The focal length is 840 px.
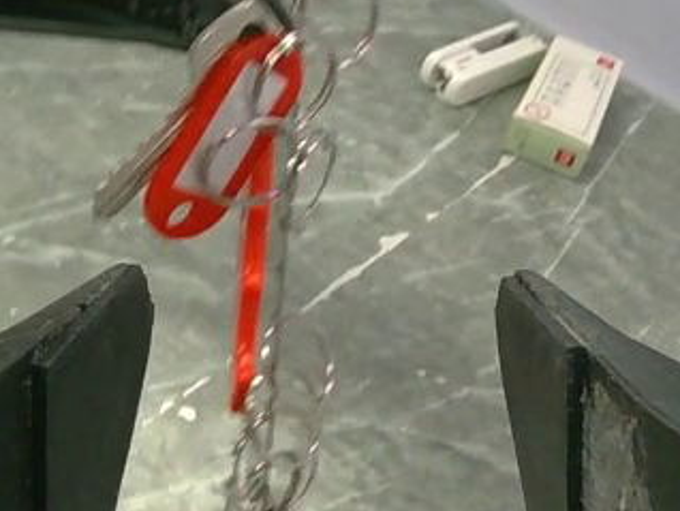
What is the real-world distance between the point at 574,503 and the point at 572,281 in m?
0.44

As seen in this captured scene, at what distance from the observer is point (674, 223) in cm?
55.8

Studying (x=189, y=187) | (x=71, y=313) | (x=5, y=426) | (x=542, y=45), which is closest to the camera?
(x=5, y=426)

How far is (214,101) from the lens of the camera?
6.65 inches

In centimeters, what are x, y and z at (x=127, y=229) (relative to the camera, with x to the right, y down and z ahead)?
(-12.0, -1.5, 47.7)

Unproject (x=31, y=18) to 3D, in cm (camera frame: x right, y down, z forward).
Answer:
(-6.8, -5.2, 18.2)

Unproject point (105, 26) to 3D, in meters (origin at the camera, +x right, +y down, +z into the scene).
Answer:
(-0.051, -0.050, 0.180)

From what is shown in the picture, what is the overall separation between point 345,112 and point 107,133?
0.16 m

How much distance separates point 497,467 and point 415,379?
0.196 ft

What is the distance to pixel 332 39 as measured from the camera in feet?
2.08

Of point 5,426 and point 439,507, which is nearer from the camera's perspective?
point 5,426

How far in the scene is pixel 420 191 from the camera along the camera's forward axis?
0.54 m

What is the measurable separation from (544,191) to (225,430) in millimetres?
274

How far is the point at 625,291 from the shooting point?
0.51m

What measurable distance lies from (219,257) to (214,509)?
0.479ft

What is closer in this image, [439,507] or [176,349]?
[439,507]

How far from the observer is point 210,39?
0.17 m

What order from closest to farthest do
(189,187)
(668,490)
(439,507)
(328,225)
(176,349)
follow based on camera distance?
(668,490) → (189,187) → (439,507) → (176,349) → (328,225)

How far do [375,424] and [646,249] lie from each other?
23.0 cm

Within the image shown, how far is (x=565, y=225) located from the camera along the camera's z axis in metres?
0.54

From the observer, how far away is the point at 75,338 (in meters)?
0.11

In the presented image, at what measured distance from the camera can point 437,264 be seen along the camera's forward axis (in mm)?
499

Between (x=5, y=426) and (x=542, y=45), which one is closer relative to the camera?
(x=5, y=426)
